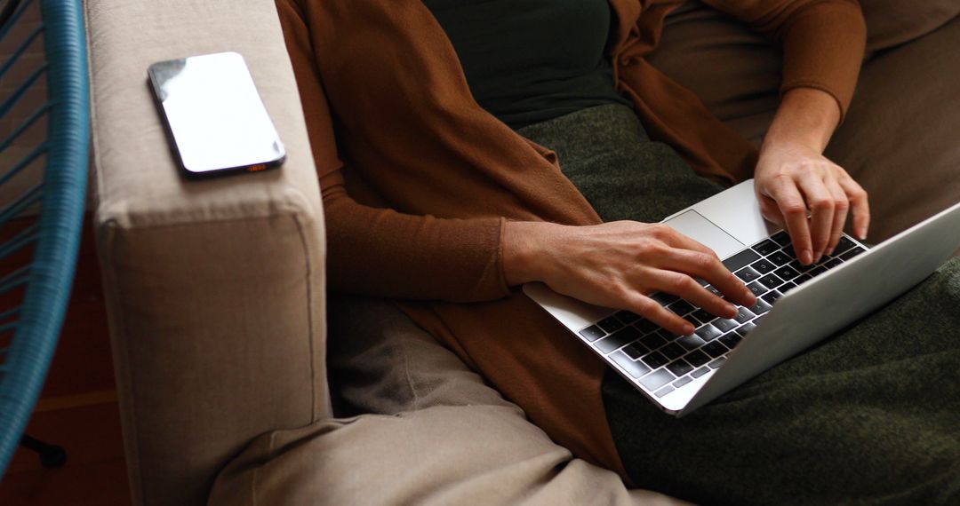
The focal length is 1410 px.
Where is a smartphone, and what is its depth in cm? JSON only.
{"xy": [215, 115], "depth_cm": 104.7}
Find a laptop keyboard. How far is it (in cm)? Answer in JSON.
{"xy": [710, 333], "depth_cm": 120.5}
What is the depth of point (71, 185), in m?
0.963
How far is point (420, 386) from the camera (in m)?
1.224
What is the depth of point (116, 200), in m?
0.984
